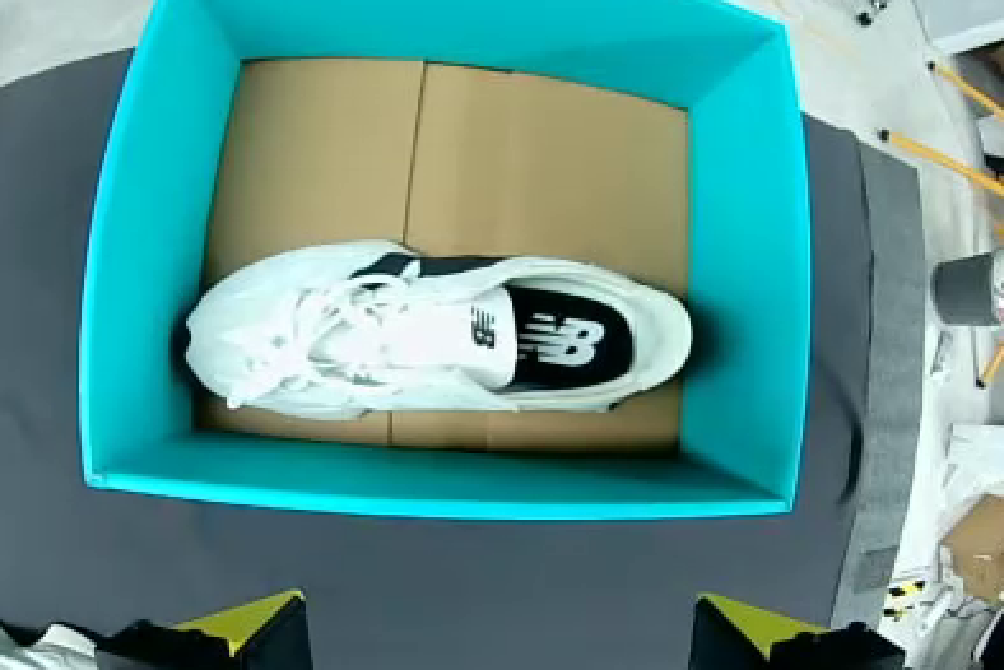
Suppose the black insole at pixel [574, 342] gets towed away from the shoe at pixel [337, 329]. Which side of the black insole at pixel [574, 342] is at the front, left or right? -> right
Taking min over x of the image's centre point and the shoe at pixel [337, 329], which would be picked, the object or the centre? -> the object
